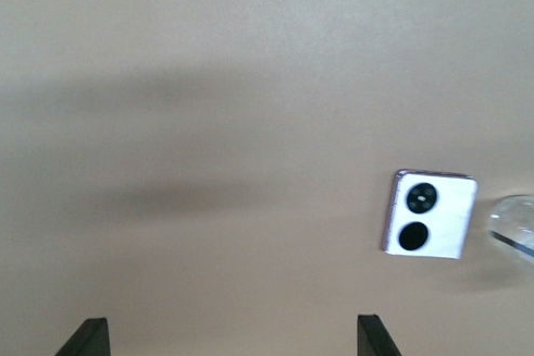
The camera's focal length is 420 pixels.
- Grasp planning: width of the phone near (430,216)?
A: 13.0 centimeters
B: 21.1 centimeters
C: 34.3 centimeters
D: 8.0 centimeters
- D: 8.0 centimeters
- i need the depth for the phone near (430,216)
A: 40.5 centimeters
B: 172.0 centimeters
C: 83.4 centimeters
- A: 40.5 centimeters
